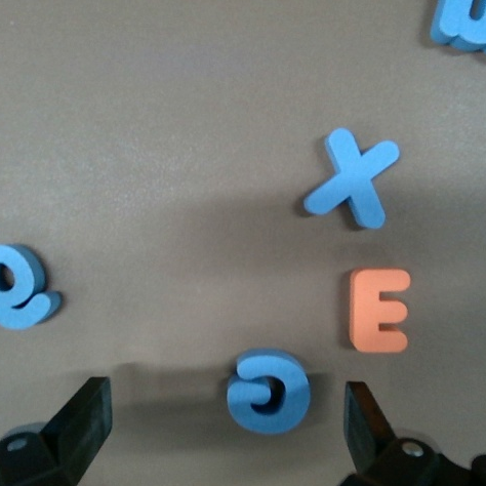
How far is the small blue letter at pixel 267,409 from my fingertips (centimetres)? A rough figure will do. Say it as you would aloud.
two centimetres
